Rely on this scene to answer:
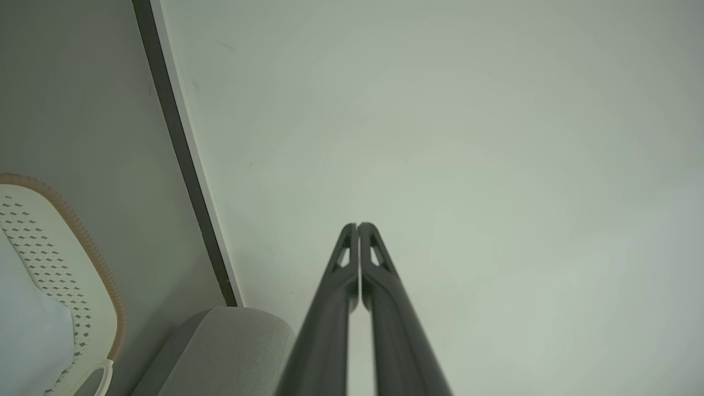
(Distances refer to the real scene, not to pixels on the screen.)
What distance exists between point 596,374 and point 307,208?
56.43 inches

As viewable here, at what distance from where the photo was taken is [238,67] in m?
0.602

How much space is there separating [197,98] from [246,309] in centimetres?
55.2

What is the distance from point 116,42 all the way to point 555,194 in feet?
3.581

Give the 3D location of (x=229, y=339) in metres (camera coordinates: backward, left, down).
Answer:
(-0.624, 0.292, 0.305)

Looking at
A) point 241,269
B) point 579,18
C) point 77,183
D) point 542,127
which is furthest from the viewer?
point 241,269

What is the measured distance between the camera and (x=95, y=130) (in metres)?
0.482

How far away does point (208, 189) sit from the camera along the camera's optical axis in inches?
29.54

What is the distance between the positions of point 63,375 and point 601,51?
1.111 meters

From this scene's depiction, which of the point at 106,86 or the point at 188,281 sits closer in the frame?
the point at 106,86

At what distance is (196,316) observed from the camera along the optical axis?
688 millimetres

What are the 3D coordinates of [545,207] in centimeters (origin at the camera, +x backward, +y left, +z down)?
(-74.4, -54.1, -0.8)

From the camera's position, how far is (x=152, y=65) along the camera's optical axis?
0.598 metres

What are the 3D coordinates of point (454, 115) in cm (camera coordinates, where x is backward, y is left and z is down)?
(-63.8, -24.3, -22.5)

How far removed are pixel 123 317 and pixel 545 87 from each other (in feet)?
3.010

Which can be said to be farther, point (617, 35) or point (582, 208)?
point (582, 208)

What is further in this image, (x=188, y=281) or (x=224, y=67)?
(x=188, y=281)

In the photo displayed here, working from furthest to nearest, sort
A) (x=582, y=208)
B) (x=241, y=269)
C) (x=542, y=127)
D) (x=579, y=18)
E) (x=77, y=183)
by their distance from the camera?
(x=241, y=269), (x=582, y=208), (x=542, y=127), (x=579, y=18), (x=77, y=183)

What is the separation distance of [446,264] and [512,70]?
1.845 ft

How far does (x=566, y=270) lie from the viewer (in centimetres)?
84.7

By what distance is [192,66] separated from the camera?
60.4 centimetres

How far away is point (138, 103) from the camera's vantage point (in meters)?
0.578

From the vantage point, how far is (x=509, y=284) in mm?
888
